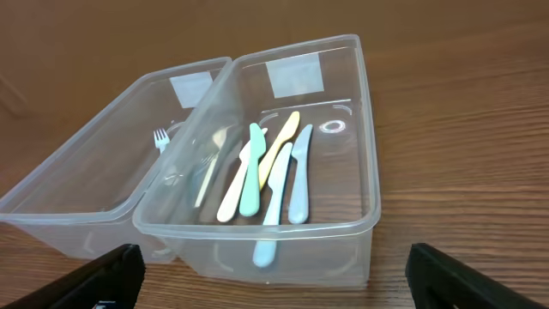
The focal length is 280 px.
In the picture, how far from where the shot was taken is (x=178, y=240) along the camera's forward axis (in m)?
0.208

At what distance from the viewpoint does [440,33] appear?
0.519 meters

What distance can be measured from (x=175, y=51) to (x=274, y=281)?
0.570 m

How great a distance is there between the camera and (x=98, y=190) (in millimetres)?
402

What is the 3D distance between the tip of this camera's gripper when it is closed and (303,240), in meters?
0.088

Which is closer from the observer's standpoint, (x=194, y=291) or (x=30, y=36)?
(x=194, y=291)

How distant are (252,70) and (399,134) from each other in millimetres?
234

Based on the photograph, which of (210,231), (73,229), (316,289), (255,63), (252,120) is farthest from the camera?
(252,120)

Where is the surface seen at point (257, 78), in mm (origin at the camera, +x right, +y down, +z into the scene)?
(-22, -119, 443)

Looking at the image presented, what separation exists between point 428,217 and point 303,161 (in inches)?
5.80

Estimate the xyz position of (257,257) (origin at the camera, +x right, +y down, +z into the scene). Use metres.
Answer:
(-0.010, 0.077, 0.207)

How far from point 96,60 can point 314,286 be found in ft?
2.431

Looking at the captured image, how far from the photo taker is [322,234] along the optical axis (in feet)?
0.525

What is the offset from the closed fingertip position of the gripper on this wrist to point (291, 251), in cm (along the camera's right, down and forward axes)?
(1.4, 3.3, 9.8)

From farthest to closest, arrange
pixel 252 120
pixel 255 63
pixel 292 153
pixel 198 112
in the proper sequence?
pixel 252 120 → pixel 255 63 → pixel 292 153 → pixel 198 112

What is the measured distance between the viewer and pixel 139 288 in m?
0.094

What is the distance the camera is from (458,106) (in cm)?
36.1

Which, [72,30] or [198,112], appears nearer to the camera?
[198,112]

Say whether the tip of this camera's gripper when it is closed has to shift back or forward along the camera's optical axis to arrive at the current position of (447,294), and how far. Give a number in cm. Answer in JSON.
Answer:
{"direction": "back", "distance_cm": 2.1}

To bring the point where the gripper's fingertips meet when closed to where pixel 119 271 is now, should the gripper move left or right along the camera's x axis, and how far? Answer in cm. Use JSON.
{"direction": "left", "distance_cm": 4.5}

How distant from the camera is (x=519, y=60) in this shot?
0.403m

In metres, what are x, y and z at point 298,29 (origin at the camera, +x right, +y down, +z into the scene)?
(0.053, -0.250, 0.559)

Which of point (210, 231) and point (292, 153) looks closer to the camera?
point (210, 231)

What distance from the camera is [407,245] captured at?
242 millimetres

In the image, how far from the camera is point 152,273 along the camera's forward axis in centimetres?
29.0

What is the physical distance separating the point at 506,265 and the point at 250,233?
19.8 centimetres

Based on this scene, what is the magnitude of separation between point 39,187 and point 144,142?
0.597ft
